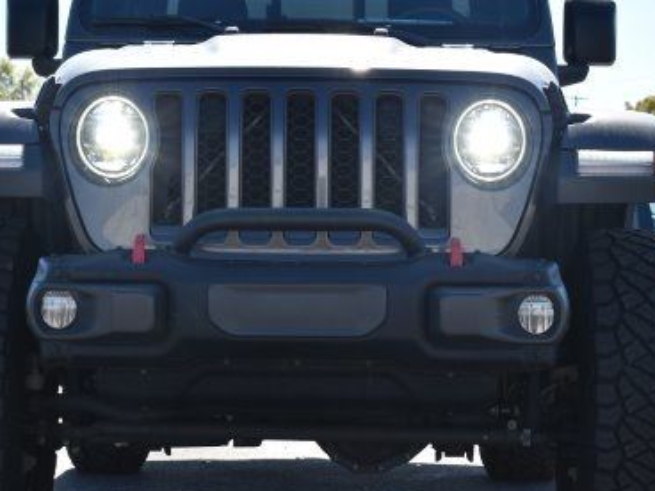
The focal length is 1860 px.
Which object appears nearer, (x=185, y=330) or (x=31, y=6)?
(x=185, y=330)

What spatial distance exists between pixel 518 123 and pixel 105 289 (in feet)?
4.29

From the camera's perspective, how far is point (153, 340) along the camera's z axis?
520cm

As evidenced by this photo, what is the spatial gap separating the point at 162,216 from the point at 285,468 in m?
3.84

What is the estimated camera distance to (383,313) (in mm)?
5150

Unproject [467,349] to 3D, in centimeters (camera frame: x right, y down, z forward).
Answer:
(39, 29, 520)

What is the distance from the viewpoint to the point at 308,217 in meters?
5.18

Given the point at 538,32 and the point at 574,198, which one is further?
the point at 538,32

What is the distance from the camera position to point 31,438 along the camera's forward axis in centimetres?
563

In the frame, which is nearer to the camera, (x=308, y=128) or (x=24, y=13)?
(x=308, y=128)

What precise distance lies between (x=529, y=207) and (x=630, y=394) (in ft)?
2.08

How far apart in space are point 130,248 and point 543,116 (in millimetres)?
1269

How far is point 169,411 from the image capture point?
557cm

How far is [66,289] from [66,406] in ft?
1.56

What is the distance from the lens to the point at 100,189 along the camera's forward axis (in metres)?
5.46

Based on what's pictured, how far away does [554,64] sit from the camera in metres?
6.91

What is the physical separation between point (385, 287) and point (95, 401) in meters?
0.99

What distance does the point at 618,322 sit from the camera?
5.35m

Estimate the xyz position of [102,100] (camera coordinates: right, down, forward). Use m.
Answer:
(-0.66, -0.42, 5.46)

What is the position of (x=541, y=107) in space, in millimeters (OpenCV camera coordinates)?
(631, -406, 5473)

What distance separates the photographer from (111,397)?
5.66m
